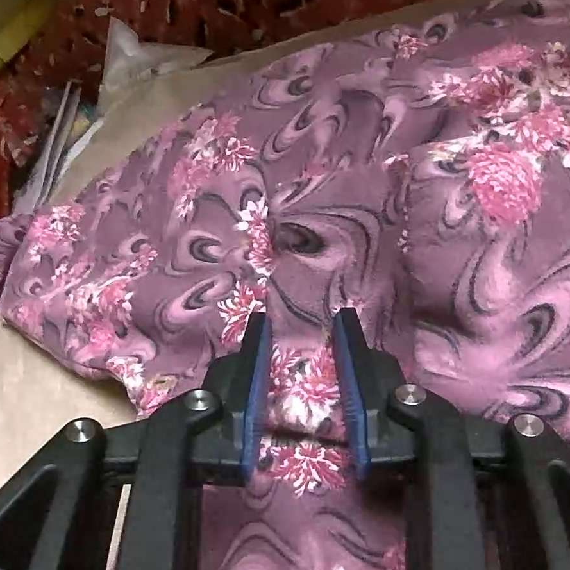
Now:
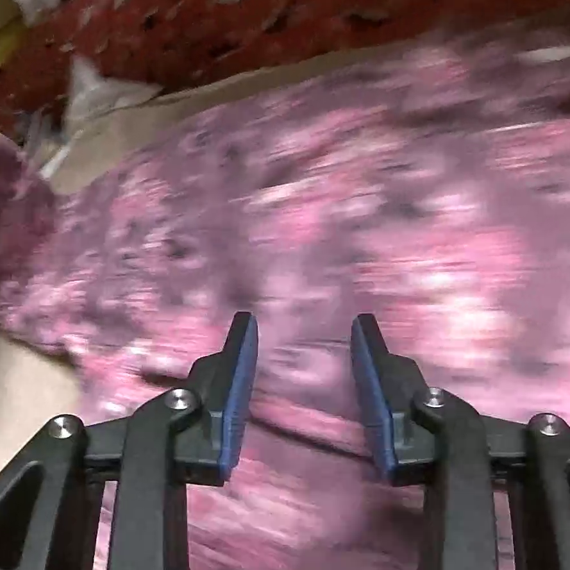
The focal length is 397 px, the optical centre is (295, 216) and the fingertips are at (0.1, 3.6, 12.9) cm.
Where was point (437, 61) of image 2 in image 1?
out of view
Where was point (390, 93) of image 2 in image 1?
[560, 33]
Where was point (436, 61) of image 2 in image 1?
out of view
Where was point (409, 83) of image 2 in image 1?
out of view
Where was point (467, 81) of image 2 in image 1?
out of view
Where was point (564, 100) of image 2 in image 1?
out of view
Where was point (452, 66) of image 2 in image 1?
out of view
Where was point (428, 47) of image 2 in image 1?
out of view
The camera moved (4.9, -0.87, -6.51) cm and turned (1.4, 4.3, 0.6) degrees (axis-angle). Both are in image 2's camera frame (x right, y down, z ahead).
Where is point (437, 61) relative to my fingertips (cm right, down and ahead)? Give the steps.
Match in image 1: out of view, so can't triangulate
Depth ≈ 19.7 cm
Right of the camera ≈ 7.8 cm
Down from the camera ≈ -8.5 cm
From the fingertips = (right, down, depth) − fingertips = (7.8, -8.5, 19.7) − (0.1, 3.6, 12.9) = (7.7, -12.1, 6.8) cm
Between the fingers? no
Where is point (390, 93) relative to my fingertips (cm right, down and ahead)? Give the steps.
Match in image 1: (560, 33)
Lens distortion: too large to triangulate
Depth ≈ 20.3 cm
Right of the camera ≈ 5.2 cm
Down from the camera ≈ -6.6 cm
From the fingertips = (right, down, depth) − fingertips = (5.2, -6.6, 20.3) − (0.1, 3.6, 12.9) = (5.1, -10.2, 7.4) cm
Between the fingers? no
